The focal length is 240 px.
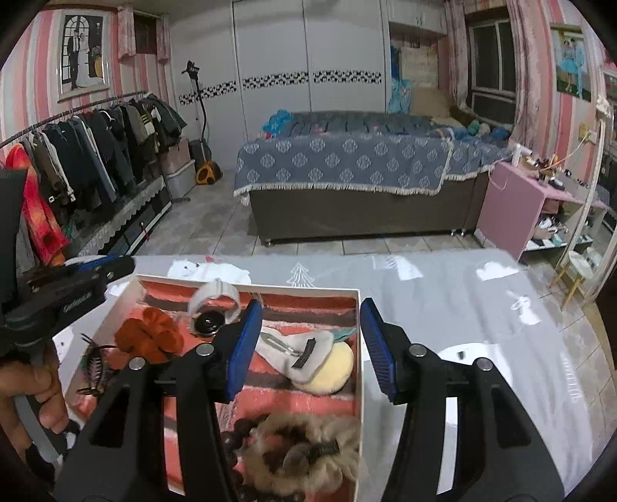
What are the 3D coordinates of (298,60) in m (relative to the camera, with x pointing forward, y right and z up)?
(2.399, -0.122, 2.404)

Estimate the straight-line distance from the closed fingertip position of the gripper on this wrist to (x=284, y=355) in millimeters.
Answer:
110

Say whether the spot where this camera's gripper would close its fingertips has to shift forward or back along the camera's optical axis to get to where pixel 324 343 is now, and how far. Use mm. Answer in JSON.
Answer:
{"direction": "forward", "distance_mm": 61}

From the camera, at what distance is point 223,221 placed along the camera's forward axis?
2.00 metres

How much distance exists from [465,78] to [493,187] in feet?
6.42

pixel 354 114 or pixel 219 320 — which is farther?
pixel 354 114

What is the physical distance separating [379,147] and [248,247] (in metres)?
1.11

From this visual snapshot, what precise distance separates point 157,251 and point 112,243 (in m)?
0.42

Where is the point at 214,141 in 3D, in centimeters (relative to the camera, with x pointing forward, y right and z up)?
(302.3, -134.3, 151.1)

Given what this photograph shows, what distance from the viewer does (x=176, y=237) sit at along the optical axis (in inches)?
73.73

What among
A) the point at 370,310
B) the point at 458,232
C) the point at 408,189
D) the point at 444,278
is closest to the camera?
the point at 370,310

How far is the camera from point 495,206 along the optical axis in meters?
1.25

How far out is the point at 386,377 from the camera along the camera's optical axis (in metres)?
0.07

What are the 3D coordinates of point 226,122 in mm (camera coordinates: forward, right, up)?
(2884, -1142, 1725)

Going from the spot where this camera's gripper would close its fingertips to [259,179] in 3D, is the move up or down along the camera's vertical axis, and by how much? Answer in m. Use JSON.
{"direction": "up", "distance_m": 0.418}

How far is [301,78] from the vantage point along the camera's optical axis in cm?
256.2

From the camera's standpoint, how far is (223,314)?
10.56 inches

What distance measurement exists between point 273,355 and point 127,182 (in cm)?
188.4

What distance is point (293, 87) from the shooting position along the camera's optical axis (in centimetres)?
263.9

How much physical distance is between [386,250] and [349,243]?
260 mm

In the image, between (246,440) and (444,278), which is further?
(444,278)

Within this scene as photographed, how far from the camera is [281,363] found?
0.20m

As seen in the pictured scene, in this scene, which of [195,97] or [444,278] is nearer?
[444,278]

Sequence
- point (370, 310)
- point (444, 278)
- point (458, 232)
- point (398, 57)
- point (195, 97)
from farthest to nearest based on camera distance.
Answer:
point (195, 97) > point (398, 57) > point (458, 232) > point (444, 278) > point (370, 310)

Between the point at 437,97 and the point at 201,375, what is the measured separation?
373.8 cm

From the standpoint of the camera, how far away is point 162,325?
0.23 meters

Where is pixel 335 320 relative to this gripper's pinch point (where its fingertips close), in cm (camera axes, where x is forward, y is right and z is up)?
(13.2, 3.0, -4.8)
